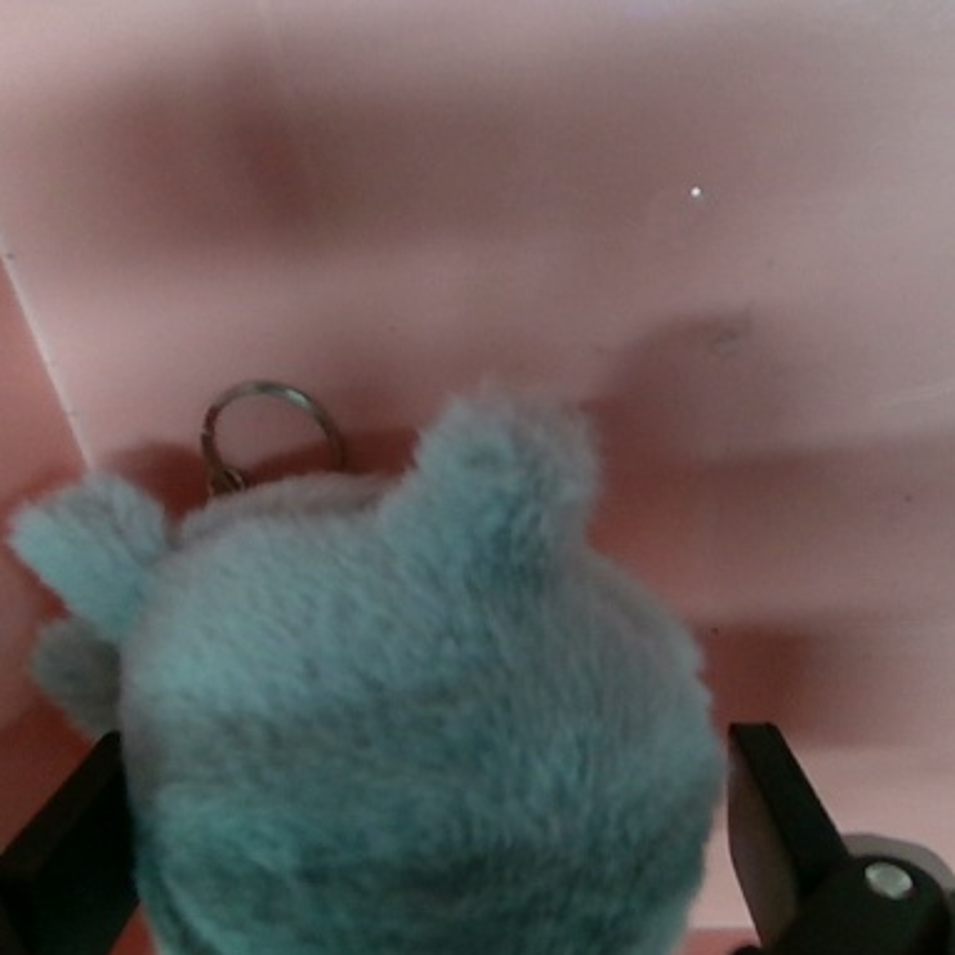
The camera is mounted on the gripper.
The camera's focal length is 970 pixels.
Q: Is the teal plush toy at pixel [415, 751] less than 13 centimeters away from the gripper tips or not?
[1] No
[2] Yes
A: 2
